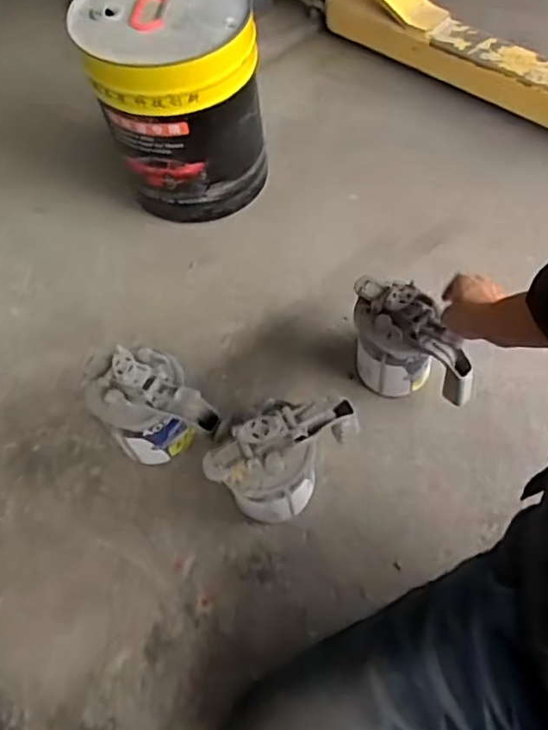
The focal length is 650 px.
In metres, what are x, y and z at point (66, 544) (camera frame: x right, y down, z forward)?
(-0.259, 0.220, 0.889)

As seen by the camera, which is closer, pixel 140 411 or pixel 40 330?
pixel 140 411

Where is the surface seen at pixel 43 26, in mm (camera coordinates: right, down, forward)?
(-434, -637, 1171)

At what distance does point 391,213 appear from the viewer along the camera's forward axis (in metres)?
1.095

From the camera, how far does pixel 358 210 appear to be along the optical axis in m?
1.098

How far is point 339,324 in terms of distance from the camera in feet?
3.275

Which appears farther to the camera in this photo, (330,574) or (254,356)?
(254,356)

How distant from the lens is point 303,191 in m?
1.120

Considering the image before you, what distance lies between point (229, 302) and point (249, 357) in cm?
9.8

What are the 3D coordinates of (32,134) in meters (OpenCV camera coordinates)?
(-0.445, -0.428, 1.181)

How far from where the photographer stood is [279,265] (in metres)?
1.061

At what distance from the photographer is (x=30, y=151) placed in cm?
119.1

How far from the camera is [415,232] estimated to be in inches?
42.52

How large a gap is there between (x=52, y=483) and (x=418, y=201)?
0.724m

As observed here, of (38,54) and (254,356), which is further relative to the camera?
(38,54)

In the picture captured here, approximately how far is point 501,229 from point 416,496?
480 millimetres

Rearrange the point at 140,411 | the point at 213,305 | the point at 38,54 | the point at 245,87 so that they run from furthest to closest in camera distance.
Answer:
the point at 38,54, the point at 213,305, the point at 245,87, the point at 140,411

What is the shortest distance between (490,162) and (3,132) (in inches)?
35.70

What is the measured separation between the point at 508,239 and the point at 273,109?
523mm

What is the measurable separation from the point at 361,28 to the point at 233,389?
31.24 inches

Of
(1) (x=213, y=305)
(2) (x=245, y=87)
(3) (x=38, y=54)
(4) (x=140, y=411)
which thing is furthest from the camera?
(3) (x=38, y=54)

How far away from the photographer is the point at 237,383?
0.967m

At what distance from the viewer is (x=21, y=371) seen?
0.997 m
